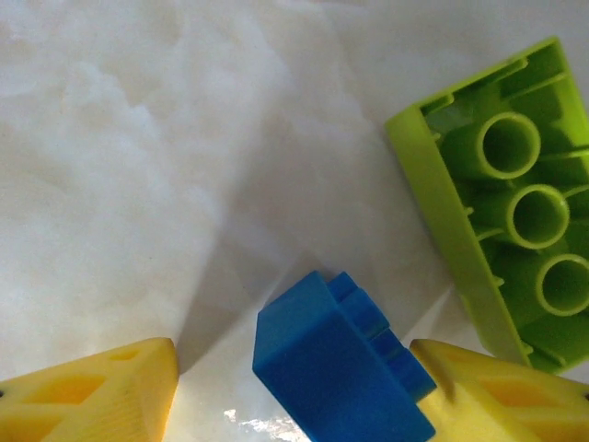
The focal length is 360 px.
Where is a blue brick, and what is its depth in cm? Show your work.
Location: (336, 373)
Endpoints: (290, 415), (395, 336)
Apparent size = √((395 − 290)² + (415 − 336)²) = 131 px
True size ≈ 2.5 cm
Depth = focal length × true size ÷ apparent size = 360 × 2.5 ÷ 131 = 6.9 cm
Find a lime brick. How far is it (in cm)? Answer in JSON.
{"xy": [511, 193], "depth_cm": 7.5}
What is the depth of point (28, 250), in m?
0.09
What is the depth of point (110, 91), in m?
0.09
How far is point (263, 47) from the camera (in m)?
0.09
